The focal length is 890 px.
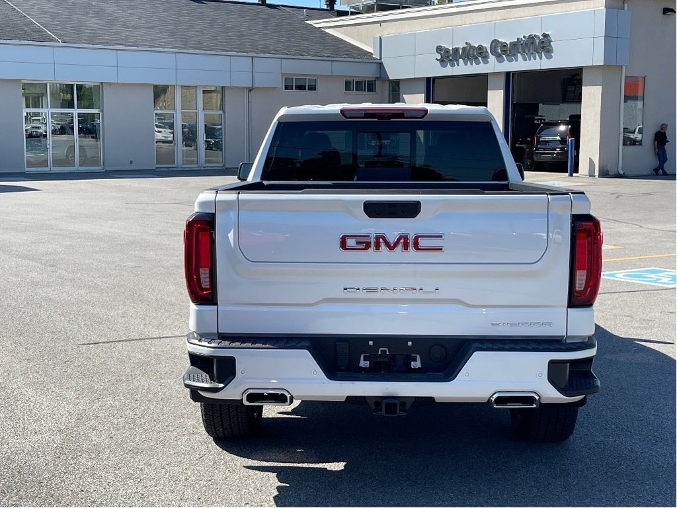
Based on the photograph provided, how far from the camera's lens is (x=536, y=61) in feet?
108

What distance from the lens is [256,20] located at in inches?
1729

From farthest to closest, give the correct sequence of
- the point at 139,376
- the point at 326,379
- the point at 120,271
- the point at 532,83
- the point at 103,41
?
the point at 532,83 > the point at 103,41 > the point at 120,271 > the point at 139,376 > the point at 326,379

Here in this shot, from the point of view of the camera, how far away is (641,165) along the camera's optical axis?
32906 millimetres

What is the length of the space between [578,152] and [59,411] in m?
30.4

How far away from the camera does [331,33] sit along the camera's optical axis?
4497 centimetres

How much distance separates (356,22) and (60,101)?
15653mm

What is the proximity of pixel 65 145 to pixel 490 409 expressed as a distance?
102ft

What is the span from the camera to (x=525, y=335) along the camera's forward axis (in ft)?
14.9

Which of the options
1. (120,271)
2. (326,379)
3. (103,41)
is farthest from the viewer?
(103,41)

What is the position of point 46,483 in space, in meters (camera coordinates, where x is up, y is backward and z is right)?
(-1.22, -4.71, -1.55)

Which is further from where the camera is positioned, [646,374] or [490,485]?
[646,374]

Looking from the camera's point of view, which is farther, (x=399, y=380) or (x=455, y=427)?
(x=455, y=427)

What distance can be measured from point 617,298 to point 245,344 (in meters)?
6.57

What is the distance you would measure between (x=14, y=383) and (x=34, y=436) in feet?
4.18

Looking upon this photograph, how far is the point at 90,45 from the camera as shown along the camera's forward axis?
110 feet

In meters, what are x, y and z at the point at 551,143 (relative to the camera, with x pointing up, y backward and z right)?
(4.20, -33.62, 8.06)

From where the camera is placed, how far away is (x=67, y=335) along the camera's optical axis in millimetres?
8148

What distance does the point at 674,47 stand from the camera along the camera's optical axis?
3278 cm

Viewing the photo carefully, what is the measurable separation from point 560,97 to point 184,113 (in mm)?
17280

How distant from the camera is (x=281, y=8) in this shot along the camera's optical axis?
48.4m

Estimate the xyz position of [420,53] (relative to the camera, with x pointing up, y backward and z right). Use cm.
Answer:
(862, -3809, 351)

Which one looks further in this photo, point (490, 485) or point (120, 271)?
point (120, 271)
